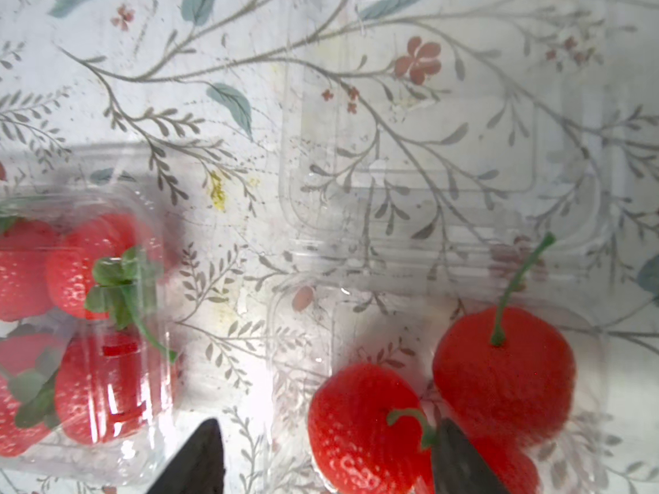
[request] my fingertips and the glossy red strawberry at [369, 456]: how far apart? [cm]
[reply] Looks like 2.9 centimetres.
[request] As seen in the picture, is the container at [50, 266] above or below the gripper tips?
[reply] The container at [50, 266] appears above the gripper tips in the picture.
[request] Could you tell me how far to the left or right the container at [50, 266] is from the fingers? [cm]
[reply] Should be 9.9 centimetres left.
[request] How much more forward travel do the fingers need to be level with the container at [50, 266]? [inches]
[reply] Looks like 2.0 inches.
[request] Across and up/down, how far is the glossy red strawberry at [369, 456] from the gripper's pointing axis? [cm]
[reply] The gripper should go 1.1 centimetres right and 2.4 centimetres down.
